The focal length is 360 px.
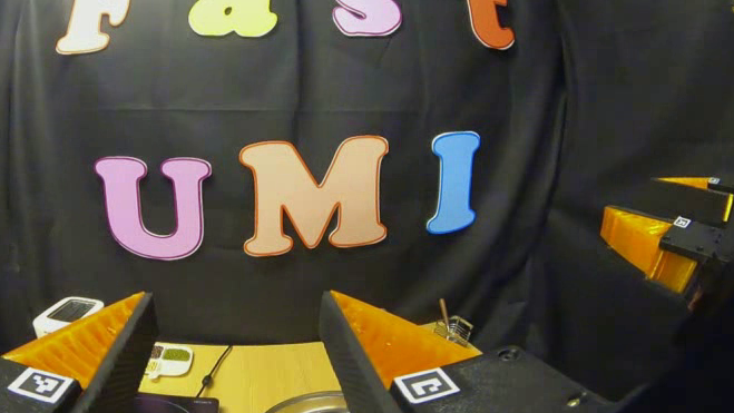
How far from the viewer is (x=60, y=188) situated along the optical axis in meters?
0.642

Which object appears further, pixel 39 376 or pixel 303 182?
pixel 303 182

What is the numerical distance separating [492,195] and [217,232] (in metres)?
0.725

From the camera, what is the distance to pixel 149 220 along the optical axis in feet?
2.376

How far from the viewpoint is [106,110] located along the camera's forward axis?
63.6 centimetres

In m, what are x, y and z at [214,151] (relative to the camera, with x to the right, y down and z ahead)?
(-0.337, -0.134, 0.727)

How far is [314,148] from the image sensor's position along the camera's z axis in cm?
78.2

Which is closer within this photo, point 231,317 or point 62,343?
point 62,343

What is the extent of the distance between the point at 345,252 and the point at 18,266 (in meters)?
0.915

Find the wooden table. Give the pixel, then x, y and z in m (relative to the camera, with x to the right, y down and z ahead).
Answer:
(258, 380), at (-0.204, 0.478, 0.730)

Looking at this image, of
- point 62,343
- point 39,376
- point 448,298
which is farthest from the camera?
point 448,298

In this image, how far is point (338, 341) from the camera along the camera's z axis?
13.8cm

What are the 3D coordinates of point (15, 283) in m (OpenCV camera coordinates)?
(-0.914, 0.328, 0.613)

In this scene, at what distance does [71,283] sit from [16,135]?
1.625ft

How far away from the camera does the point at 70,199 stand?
0.657 metres

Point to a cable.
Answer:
(208, 377)

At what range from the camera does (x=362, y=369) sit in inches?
4.14

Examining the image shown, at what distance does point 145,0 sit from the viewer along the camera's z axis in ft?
1.966

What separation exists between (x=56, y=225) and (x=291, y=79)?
74.6 centimetres
